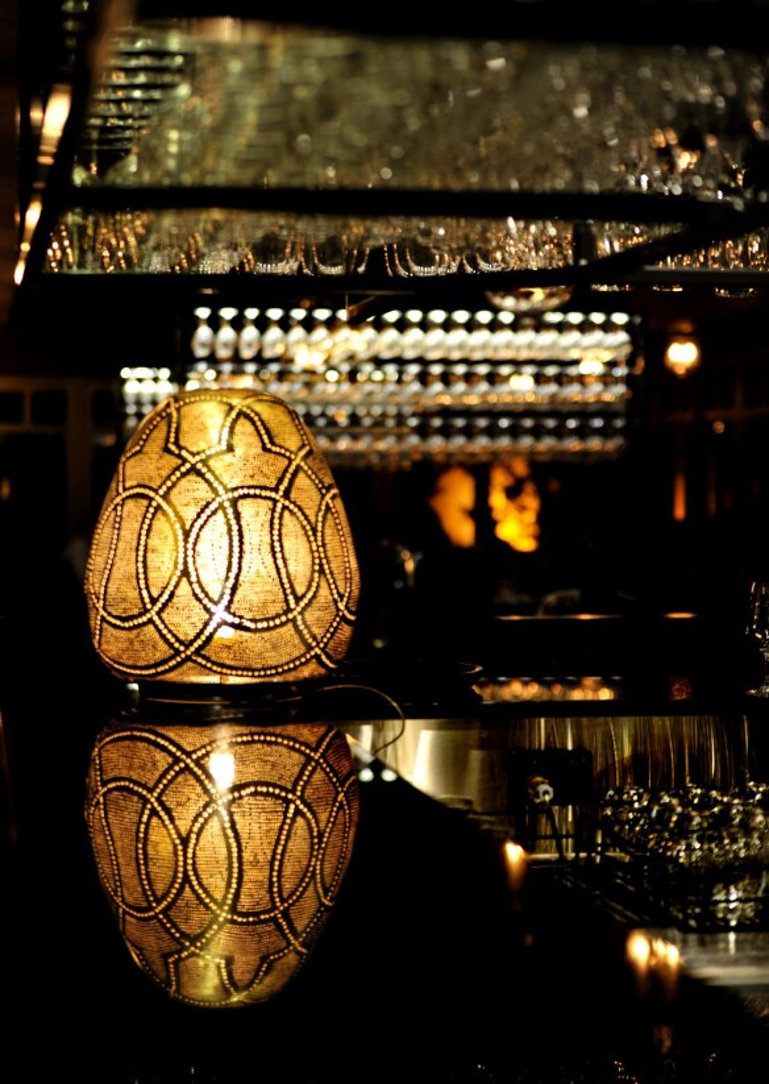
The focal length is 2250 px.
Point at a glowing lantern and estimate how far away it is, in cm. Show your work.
Pixel: (223, 547)
Endpoints: (217, 681), (225, 389)
Size in pixels = sqrt((225 - 217)^2 + (681 - 389)^2) = 292 px
True size: about 29.0 cm
Depth = focal length * true size / size in pixels = 2250 * 29.0 / 292 = 223.5 cm
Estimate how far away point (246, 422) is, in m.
2.25
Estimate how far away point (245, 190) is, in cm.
165.2
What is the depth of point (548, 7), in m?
1.32
